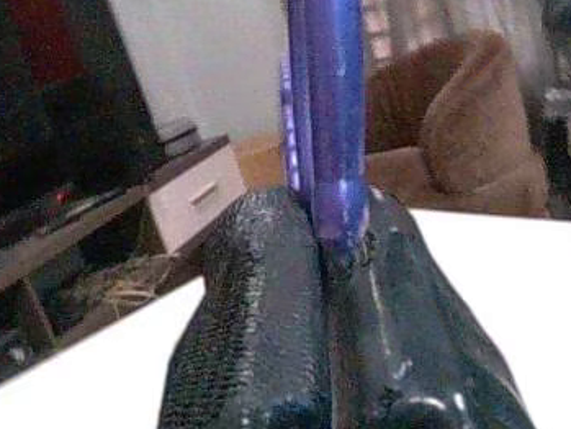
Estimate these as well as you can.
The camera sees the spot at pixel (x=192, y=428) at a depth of 6.0 centimetres.
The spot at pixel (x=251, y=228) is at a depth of 7.8 centimetres.
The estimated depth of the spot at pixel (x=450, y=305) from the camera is 7.1 centimetres.
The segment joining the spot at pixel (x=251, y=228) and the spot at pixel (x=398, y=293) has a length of 1.9 centimetres.
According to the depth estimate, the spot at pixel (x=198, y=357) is 6.5 centimetres from the camera.
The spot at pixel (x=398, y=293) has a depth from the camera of 6.9 centimetres.
